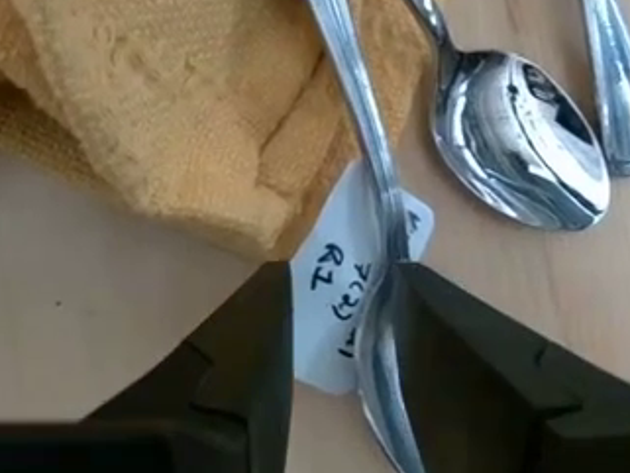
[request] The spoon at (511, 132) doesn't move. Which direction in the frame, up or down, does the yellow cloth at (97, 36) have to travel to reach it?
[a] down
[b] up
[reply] [a] down
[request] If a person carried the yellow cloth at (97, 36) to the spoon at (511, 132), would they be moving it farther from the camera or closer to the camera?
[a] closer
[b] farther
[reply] [b] farther
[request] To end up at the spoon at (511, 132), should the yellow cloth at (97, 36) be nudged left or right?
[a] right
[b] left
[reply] [a] right
